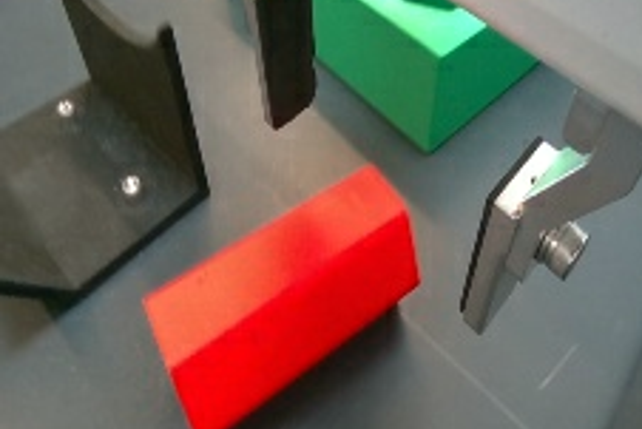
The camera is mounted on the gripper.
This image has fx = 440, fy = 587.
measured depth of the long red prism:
15.3 cm.
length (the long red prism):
9.9 cm.
